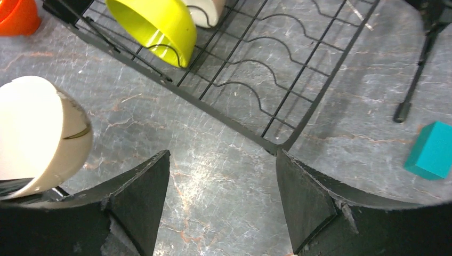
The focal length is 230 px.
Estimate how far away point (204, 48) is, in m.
0.33
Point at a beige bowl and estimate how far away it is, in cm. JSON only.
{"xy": [46, 132], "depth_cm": 22.2}
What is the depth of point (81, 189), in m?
0.32
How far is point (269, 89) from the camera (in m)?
0.29
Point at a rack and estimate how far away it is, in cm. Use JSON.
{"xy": [256, 78], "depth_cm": 30.1}
